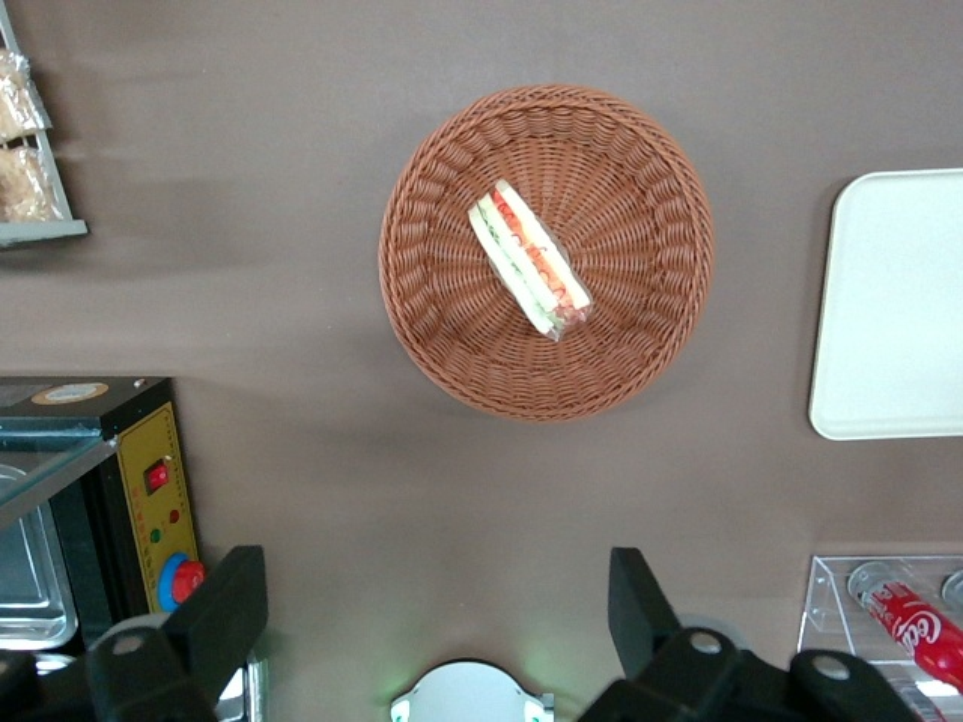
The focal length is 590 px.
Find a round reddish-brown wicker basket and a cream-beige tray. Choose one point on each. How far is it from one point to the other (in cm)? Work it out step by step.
Round reddish-brown wicker basket: at (438, 333), depth ~ 56.5 cm
Cream-beige tray: at (896, 301), depth ~ 57.2 cm
Difference across the image ~ 45.1 cm
Depth difference = 57.2 - 56.5 = 0.7 cm
Total distance = sqrt(difference across the image**2 + depth difference**2) = sqrt(45.1**2 + 0.7**2) = 45.1 cm
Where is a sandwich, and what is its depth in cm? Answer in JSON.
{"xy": [527, 260], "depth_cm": 47.4}
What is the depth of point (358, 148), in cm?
53.9
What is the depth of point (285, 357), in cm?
59.9
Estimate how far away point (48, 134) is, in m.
0.54
